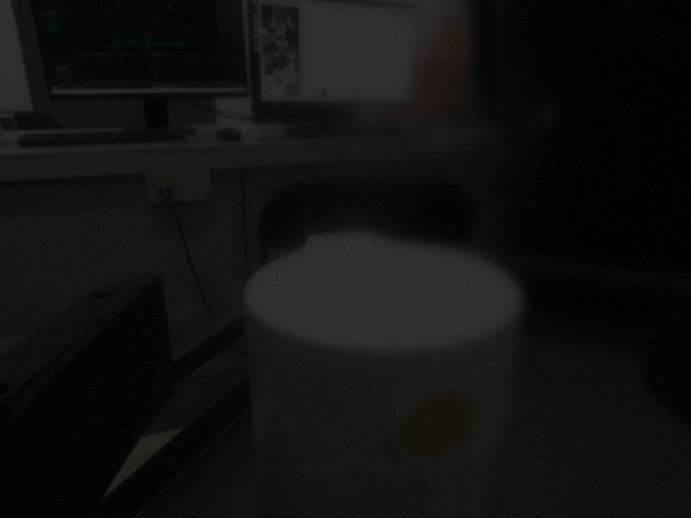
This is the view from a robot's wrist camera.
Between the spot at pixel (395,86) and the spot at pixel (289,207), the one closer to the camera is the spot at pixel (289,207).
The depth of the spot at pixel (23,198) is 1.27 m.
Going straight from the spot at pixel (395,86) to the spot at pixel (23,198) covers 1.27 m.
